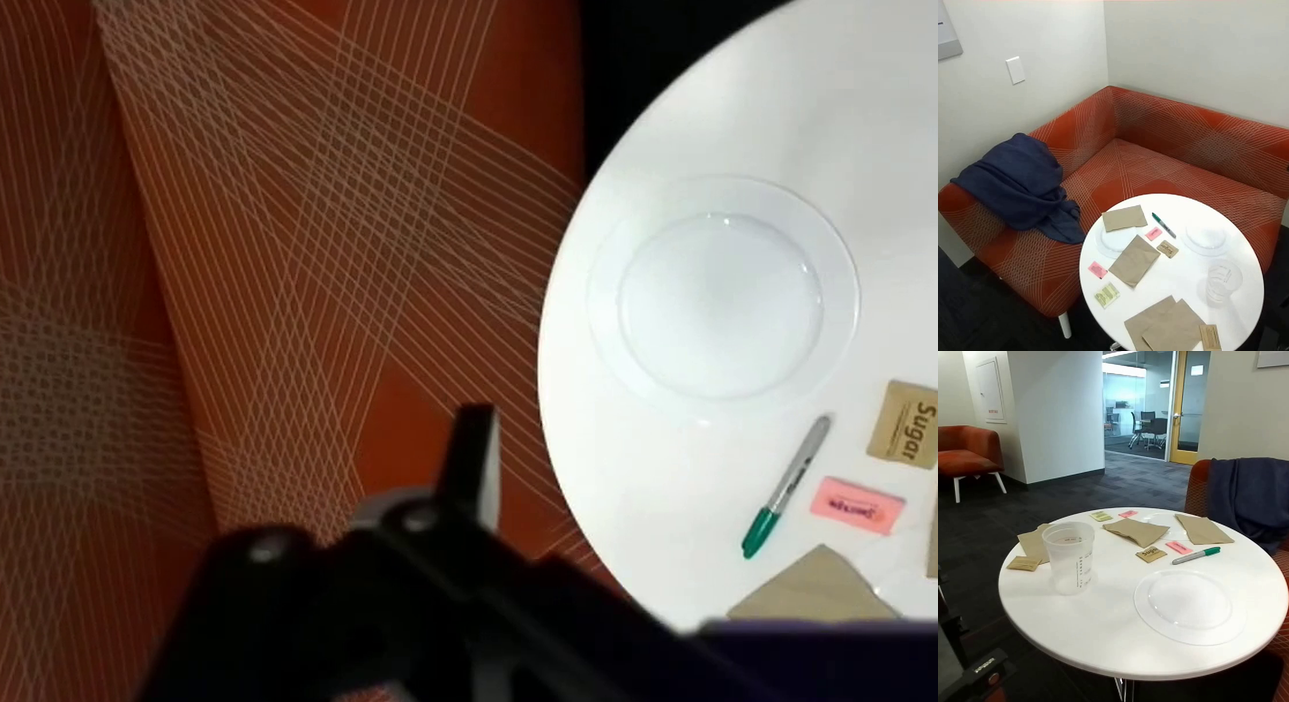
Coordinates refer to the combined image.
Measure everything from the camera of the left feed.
Question: Need depth of the pink packet at (859, 507) from the camera. Tell me briefly.
Answer: The pink packet at (859, 507) sits about 614mm away.

Question: Okay, pixel (218, 71) versus pixel (628, 473): which one's closer to the camera? Tell me briefly.
Answer: That would be pixel (628, 473).

Question: How far is the pen at (788, 484) from me, looking through this camera? Tell me briefly.
Answer: Maybe 621mm.

Question: Compute the depth of the brown packet at (911, 425) in camera coordinates. Tell me briefly.
Answer: 576mm or so.

Question: closer to camera: pixel (879, 409) or pixel (118, 307)? Tell me briefly.
Answer: Pixel (879, 409) sits closer.

Question: What depth would a depth sensor at the camera report for pixel (696, 438)? Tell me briefly.
Answer: Pixel (696, 438) sits about 628mm away.

Question: Find the depth of pixel (270, 473). Tell me briefly.
Answer: Approximately 1094mm.

Question: Distance of pixel (319, 183) from the lens? Tell me briefly.
Answer: Pixel (319, 183) sits about 918mm away.

